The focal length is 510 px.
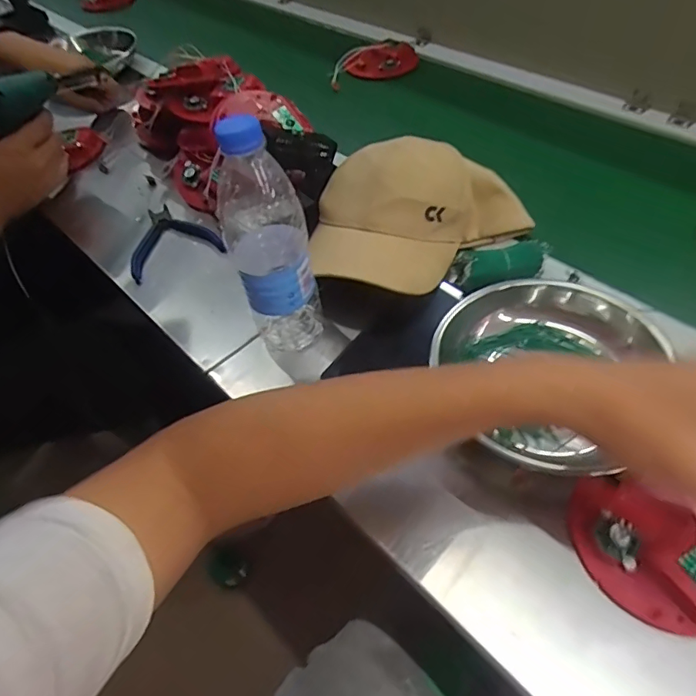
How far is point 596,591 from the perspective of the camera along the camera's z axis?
337 mm

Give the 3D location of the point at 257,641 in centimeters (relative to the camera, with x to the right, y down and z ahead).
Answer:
(-15.7, 50.9, 88.6)

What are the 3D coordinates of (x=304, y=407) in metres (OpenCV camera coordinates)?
(-0.026, 0.035, 0.301)

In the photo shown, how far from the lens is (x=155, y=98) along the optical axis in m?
0.657

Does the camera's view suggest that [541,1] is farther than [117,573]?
Yes

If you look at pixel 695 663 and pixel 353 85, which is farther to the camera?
pixel 353 85

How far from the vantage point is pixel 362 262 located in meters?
0.477

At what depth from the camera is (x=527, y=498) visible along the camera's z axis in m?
0.441

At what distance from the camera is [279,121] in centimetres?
58.9

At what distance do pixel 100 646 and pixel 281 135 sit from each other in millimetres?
469

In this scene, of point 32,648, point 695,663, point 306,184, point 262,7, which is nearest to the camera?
point 32,648

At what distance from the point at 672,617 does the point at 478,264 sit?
1.011 ft

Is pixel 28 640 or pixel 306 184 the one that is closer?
pixel 28 640

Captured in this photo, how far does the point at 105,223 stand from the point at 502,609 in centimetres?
66.5

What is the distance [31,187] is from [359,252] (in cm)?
44.3

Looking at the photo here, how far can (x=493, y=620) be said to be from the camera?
1.101 feet

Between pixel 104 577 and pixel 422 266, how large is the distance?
1.213 feet

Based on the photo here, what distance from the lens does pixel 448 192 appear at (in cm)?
50.7

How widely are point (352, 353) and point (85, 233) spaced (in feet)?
1.468

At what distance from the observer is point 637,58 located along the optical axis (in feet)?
2.914

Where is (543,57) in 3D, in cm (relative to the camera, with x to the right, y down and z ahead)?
(34.8, -51.6, 90.6)

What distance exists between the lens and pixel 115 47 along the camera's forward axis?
34.46 inches

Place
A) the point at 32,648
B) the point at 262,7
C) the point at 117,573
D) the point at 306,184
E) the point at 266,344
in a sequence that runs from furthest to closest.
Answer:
the point at 262,7 > the point at 306,184 > the point at 266,344 > the point at 117,573 > the point at 32,648
